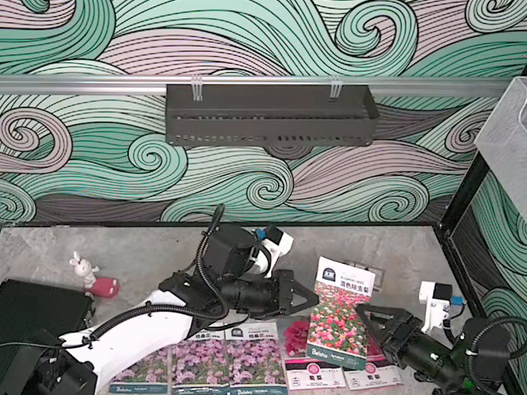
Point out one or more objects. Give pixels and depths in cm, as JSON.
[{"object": "pink small case", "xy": [103, 286], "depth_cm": 110.2}, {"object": "white rabbit figurine", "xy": [83, 267], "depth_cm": 104.7}]
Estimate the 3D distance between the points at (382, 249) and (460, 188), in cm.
24.0
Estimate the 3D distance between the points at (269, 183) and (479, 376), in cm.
68.1
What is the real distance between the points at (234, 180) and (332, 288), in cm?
46.6
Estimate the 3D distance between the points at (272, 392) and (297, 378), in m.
0.059
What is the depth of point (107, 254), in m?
1.177
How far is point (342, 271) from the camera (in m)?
0.826
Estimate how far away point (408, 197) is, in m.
1.227
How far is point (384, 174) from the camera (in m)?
1.164
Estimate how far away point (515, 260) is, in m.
1.024
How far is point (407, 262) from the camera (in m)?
1.162
